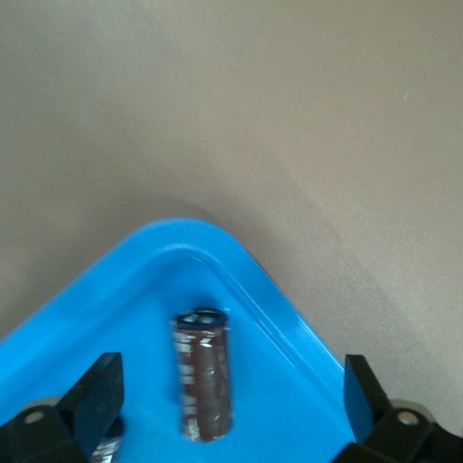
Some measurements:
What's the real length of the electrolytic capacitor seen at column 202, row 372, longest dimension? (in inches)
2.6
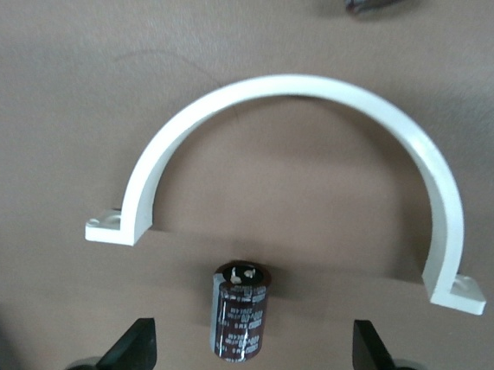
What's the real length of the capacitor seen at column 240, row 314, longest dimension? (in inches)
2.1
